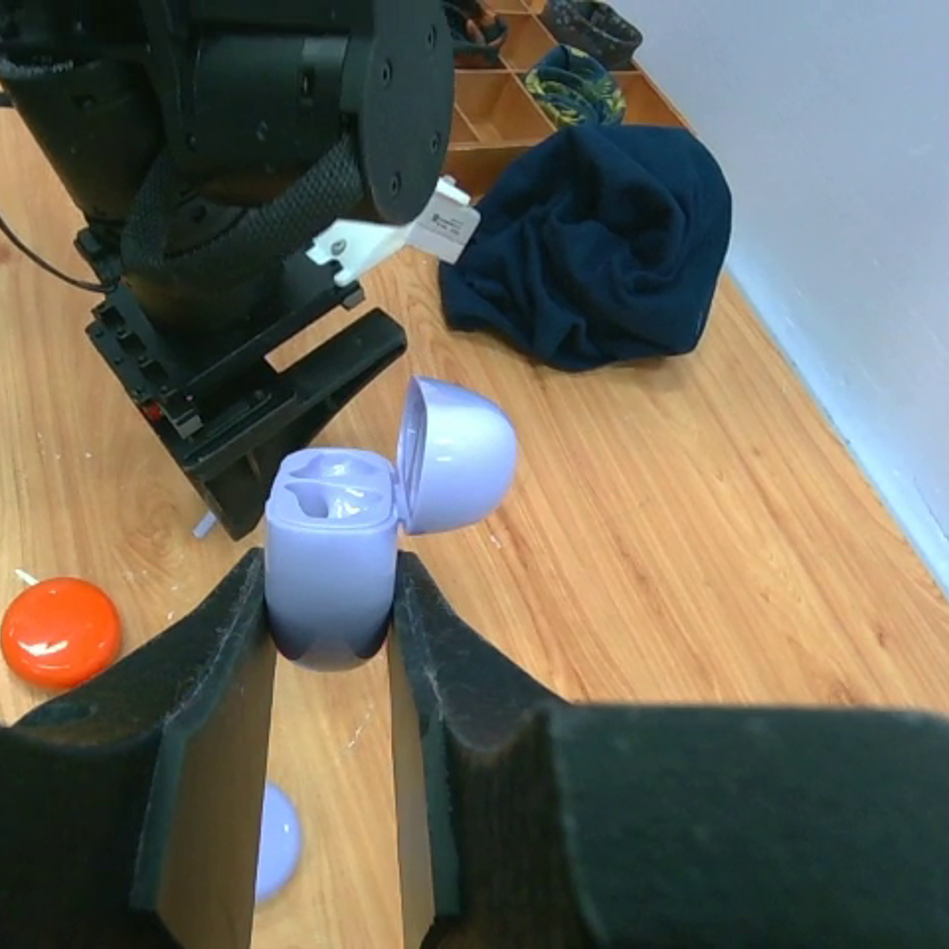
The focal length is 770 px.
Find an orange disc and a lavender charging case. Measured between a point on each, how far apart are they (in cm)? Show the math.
Orange disc: pixel (60, 631), depth ~ 32.6 cm
Lavender charging case: pixel (341, 503), depth ~ 12.3 cm
Gap across the image ~ 14.2 cm
Depth gap = 32.6 - 12.3 = 20.3 cm
Total distance = sqrt(gap across the image**2 + depth gap**2) = sqrt(14.2**2 + 20.3**2) = 24.8 cm
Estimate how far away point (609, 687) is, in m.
0.428
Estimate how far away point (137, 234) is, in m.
0.228
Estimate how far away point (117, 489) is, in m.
0.391
